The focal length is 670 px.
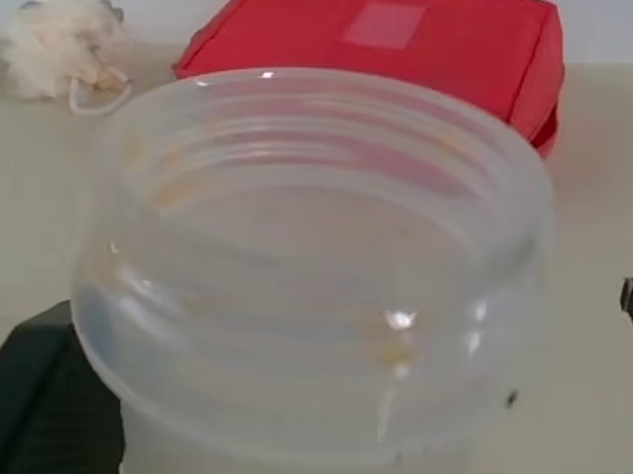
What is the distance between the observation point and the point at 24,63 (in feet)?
1.80

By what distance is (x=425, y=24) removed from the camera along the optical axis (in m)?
0.51

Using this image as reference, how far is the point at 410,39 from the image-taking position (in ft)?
1.63

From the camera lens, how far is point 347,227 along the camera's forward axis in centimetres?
9.5

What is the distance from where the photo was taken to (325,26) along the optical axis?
0.51 metres

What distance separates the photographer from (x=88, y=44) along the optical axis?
548 millimetres

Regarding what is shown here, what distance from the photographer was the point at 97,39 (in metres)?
0.55
